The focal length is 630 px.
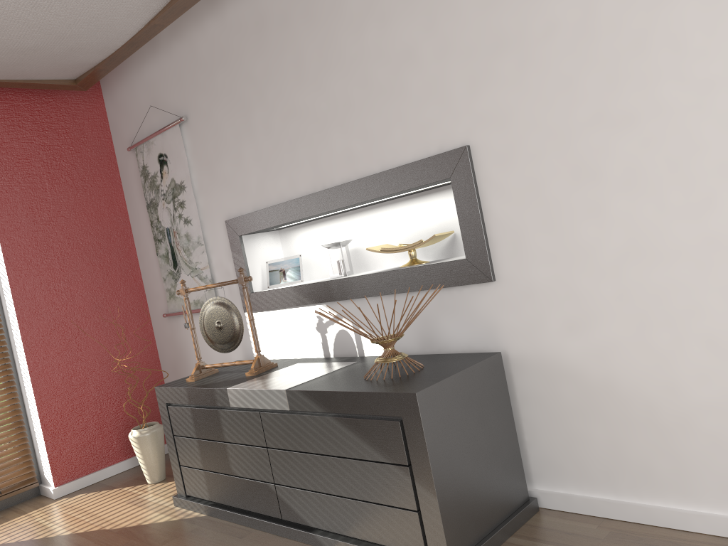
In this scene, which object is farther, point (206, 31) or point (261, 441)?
point (206, 31)

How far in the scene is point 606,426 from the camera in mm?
2133

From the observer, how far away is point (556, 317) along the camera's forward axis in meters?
2.19

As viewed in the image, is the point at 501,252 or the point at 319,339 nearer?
the point at 501,252

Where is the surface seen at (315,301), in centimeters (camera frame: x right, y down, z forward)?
(-23, 13, 302)

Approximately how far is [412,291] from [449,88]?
82 cm

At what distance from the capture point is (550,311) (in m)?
2.20

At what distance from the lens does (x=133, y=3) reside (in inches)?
113

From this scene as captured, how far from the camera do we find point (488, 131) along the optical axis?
2255mm

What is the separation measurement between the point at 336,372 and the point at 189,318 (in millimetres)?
966

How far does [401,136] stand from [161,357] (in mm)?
2519

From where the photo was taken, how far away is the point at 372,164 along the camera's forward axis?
8.71ft

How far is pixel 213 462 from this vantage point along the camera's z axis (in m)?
2.85

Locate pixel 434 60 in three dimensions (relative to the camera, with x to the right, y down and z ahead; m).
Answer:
(0.26, -0.80, 2.36)

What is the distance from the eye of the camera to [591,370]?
2138 mm

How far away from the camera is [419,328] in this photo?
8.62 feet

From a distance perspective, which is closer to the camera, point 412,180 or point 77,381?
point 412,180

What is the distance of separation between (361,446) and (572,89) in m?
1.37

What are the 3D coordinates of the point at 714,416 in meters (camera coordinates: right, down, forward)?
(1.05, 0.43, 1.89)

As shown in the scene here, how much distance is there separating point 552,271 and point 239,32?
196 cm

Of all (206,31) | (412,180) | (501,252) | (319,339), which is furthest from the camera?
(206,31)

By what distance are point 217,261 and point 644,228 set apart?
7.71 feet

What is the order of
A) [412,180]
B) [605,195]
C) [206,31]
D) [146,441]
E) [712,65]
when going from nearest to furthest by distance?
[712,65], [605,195], [412,180], [206,31], [146,441]
